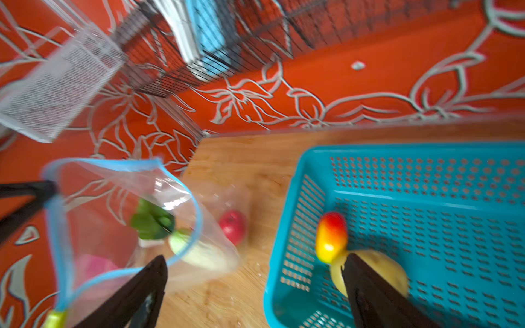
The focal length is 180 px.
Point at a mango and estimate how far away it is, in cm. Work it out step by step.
Location: (331, 237)
Edge pixels: (316, 236), (347, 240)
Apparent size = √((347 - 316)² + (240 - 236)²) = 31 px
Actual size ≈ 4.9 cm
Distance = focal length × actual size / apparent size = 180 × 4.9 / 31 = 28.5 cm
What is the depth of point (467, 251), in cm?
24.9
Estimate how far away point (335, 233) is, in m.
0.301
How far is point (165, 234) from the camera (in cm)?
29.3
